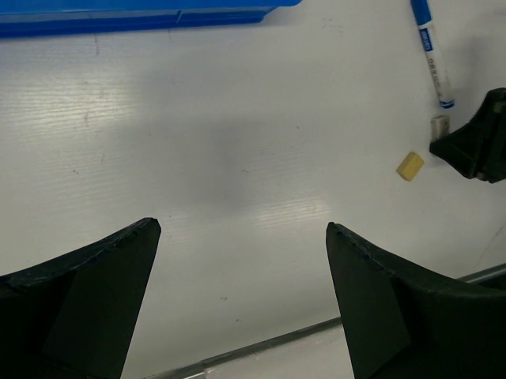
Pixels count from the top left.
How far does the camera sit from the pen at (441, 86)?
=> The pen at (441, 86) sits about 38.8 cm away.
How far does the camera sit from the blue cap at (421, 12)?
=> The blue cap at (421, 12) sits about 35.2 cm away.
The blue cap at (421, 12), left or right of the fingertips, and how much?
=> Around 19.6 cm to the right.
can u tell if the pen at (441, 86) is left or right of gripper
=> For the pen at (441, 86), it's right.
